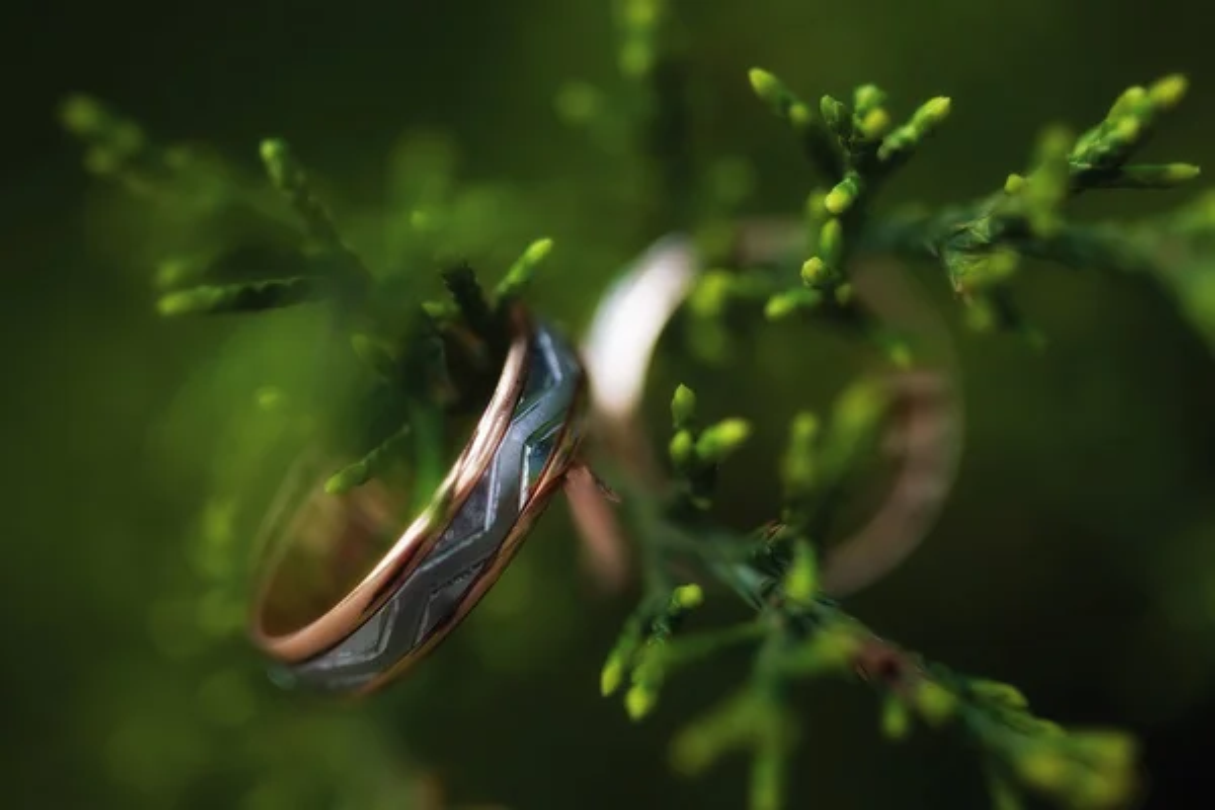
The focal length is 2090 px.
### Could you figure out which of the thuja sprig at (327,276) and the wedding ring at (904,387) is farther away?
The wedding ring.

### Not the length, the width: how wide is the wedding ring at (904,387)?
2.2 centimetres.

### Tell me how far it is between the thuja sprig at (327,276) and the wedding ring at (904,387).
4.7 centimetres.

